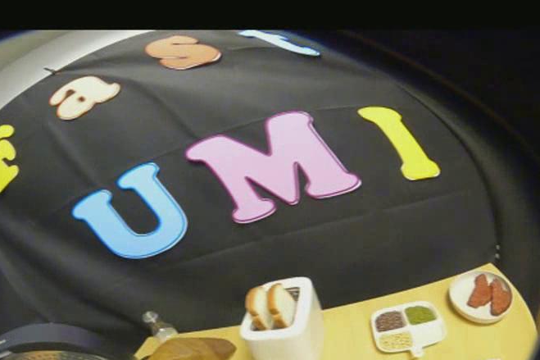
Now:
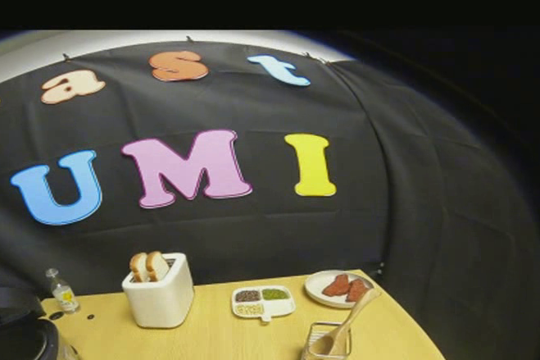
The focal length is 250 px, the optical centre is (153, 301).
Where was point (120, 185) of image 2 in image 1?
[203, 199]
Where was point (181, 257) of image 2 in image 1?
[305, 283]
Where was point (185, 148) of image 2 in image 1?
[261, 140]
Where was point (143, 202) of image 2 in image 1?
[238, 216]
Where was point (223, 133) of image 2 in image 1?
[294, 116]
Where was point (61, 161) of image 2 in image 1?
[121, 182]
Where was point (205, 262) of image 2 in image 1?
[327, 278]
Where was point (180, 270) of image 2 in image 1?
[310, 305]
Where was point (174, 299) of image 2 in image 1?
[307, 343]
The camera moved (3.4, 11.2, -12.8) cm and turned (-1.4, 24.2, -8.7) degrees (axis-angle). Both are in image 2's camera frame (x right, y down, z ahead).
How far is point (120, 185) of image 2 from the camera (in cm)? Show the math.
Match in image 1: (203, 199)
Lens distortion: too large to triangulate
Depth ≈ 67.4 cm
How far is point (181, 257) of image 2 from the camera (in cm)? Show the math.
Match in image 1: (305, 283)
Lens distortion: too large to triangulate
Depth ≈ 64.3 cm
